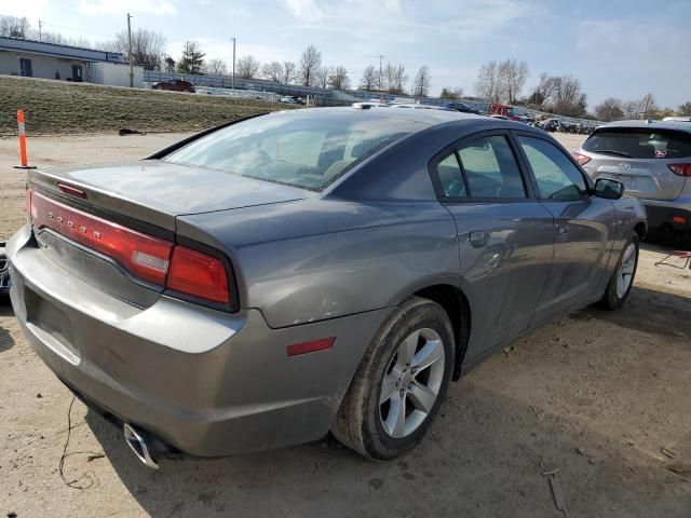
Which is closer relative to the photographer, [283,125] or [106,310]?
[106,310]

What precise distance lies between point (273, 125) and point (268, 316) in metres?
1.71

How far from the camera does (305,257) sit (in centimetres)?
198

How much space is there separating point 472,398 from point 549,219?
113 cm

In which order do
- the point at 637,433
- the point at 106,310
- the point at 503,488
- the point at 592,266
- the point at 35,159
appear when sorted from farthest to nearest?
the point at 35,159 → the point at 592,266 → the point at 637,433 → the point at 503,488 → the point at 106,310

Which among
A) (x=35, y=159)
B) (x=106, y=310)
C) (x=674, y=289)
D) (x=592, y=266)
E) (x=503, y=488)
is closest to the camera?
(x=106, y=310)

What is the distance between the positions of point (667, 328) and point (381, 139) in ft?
10.6

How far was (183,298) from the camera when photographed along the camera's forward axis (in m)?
1.90

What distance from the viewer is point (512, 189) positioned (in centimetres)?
319

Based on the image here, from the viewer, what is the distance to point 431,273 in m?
2.43

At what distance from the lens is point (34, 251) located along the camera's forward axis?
2.57m

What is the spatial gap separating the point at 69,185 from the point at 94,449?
117cm

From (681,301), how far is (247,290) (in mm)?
4868

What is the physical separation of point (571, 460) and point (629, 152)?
5933mm

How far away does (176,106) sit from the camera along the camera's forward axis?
28.6 meters

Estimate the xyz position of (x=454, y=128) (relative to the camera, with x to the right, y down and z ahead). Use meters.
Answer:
(0.56, -0.67, 2.91)

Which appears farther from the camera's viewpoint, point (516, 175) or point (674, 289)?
point (674, 289)

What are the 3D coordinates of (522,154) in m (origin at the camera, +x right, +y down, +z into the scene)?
(1.05, -0.62, 3.35)

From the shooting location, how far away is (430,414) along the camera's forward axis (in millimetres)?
2701

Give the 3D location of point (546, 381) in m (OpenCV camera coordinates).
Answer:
(1.25, 0.76, 3.48)

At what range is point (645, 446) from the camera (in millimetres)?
2863

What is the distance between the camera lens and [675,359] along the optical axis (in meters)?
3.94

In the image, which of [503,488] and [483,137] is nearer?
[503,488]
